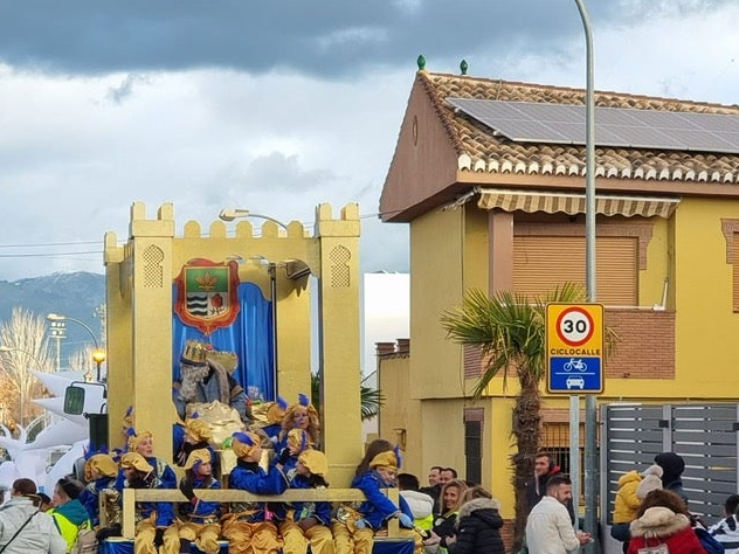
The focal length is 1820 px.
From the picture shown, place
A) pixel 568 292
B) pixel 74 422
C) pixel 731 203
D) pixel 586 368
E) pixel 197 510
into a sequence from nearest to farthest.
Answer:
1. pixel 197 510
2. pixel 586 368
3. pixel 568 292
4. pixel 74 422
5. pixel 731 203

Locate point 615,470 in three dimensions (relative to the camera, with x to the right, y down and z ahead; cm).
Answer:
(343, 271, 2560)

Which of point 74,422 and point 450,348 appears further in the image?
point 450,348

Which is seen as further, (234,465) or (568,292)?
(568,292)

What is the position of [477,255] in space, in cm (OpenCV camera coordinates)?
(198, -39, 3368)

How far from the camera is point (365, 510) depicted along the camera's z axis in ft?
50.7

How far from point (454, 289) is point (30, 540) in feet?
65.0

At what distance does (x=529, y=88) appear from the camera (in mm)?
39164

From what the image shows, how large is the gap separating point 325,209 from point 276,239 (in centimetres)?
59

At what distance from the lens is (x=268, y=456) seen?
15229 millimetres

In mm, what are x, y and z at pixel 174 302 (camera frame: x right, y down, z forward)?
(-1890, 241, 17629)

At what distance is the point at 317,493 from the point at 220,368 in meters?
2.73

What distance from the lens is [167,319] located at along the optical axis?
16.9 meters

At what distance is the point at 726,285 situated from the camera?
3451cm

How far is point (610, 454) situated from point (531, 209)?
784cm

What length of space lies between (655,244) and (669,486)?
17.8 meters

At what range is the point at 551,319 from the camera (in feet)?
64.7

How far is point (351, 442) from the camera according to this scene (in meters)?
16.6

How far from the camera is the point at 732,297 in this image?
1367 inches

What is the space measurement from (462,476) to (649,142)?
729 centimetres

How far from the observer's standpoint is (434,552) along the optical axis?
672 inches

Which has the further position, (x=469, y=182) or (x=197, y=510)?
(x=469, y=182)

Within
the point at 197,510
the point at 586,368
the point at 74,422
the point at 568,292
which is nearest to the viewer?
the point at 197,510
